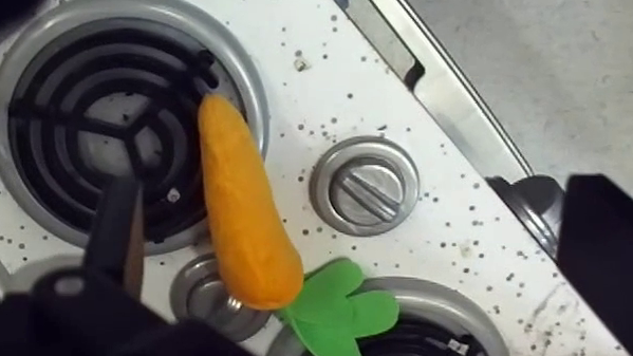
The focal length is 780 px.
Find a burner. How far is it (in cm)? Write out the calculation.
Position in the image: (116, 62)
Edges: (46, 228), (198, 9)
Apparent size = sqrt((198 - 46)^2 + (228 - 9)^2) = 267 px
True size: about 13.4 cm
Distance from the camera = focal length * true size / apparent size = 780 * 13.4 / 267 = 39.1 cm
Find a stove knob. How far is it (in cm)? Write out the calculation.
Position in the image: (365, 179)
Edges: (311, 186), (419, 186)
Apparent size = 419 - 311 = 108 px
True size: about 5.3 cm
Distance from the camera = focal length * true size / apparent size = 780 * 5.3 / 108 = 38.3 cm
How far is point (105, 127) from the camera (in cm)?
37.4
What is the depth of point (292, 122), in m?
0.381
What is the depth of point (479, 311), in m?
0.410
